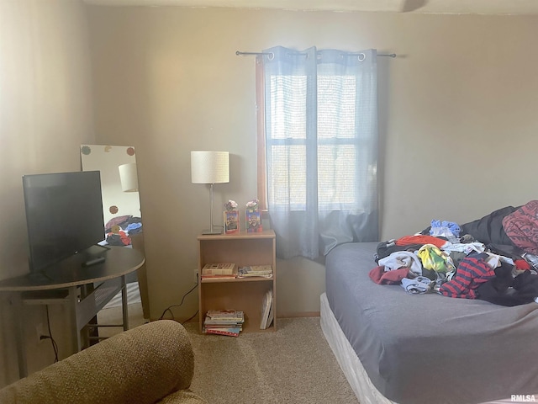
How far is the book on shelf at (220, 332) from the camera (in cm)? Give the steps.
Edge pixels: (203, 330), (239, 332)
True span ~ 26.3 cm
Apparent span = sqrt((239 - 203)**2 + (332 - 330)**2) = 36 px
Focal length ~ 370 px
Depth = focal length * true span / apparent span = 370 * 26.3 / 36 = 270.3 cm
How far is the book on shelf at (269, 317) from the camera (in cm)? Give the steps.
Edge pixels: (271, 303), (269, 327)
True span ~ 18.0 cm
Apparent span = sqrt((271 - 269)**2 + (327 - 303)**2) = 24 px
Depth = focal length * true span / apparent span = 370 * 18.0 / 24 = 277.5 cm
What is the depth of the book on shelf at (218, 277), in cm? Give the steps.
Edge pixels: (200, 277), (236, 276)
True span ~ 25.8 cm
Apparent span = sqrt((236 - 200)**2 + (277 - 276)**2) = 36 px
Depth = focal length * true span / apparent span = 370 * 25.8 / 36 = 265.2 cm
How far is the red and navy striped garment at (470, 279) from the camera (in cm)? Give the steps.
Edge pixels: (482, 257), (447, 297)
True span ~ 25.4 cm
Apparent span = sqrt((482 - 447)**2 + (297 - 257)**2) = 53 px
Depth = focal length * true span / apparent span = 370 * 25.4 / 53 = 177.3 cm
